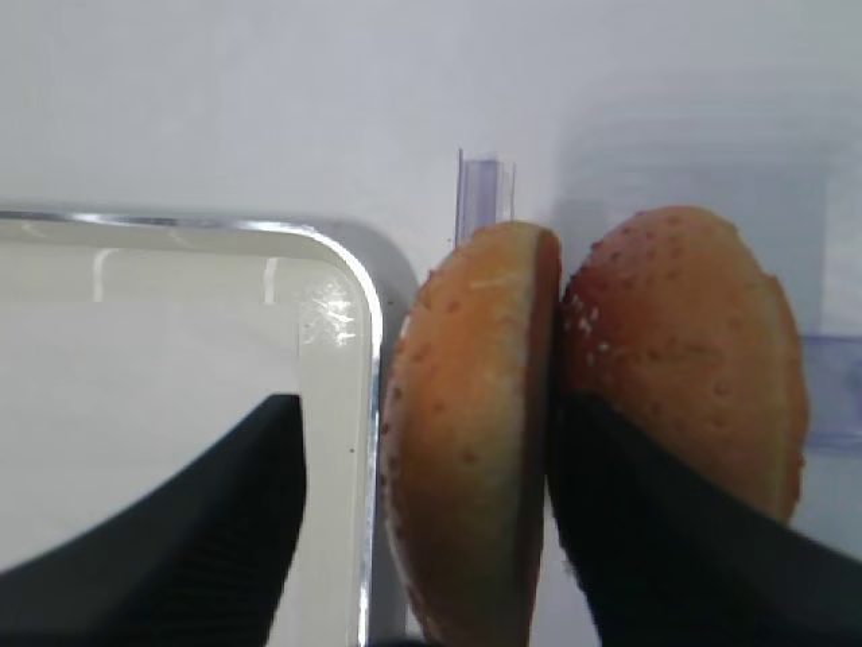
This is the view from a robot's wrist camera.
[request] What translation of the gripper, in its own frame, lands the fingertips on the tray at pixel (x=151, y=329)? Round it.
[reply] You'd move 9 cm to the left, 2 cm down and 10 cm forward.
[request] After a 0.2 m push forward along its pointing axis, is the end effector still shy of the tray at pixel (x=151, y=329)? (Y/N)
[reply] N
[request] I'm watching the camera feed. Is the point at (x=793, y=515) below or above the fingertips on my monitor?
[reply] In the photo, the point at (x=793, y=515) is below the fingertips.
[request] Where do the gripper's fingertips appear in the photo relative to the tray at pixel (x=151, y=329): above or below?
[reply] The gripper's fingertips appear below the tray at pixel (x=151, y=329) in the photo.
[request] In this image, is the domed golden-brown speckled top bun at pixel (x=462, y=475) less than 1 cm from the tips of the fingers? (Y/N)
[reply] N
